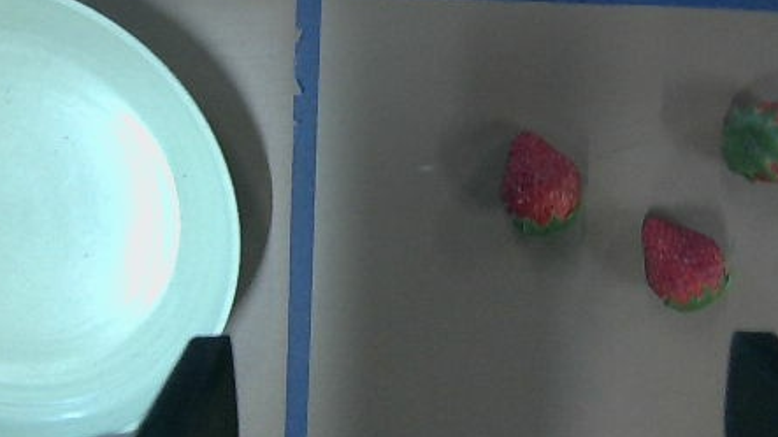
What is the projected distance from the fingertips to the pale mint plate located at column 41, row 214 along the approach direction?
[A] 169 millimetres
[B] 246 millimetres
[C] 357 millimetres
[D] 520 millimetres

A

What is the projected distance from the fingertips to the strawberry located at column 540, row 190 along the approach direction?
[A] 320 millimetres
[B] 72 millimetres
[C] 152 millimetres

C

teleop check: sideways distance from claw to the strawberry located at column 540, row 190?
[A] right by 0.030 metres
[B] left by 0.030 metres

A

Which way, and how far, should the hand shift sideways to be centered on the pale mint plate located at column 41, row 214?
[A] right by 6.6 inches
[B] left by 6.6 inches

B

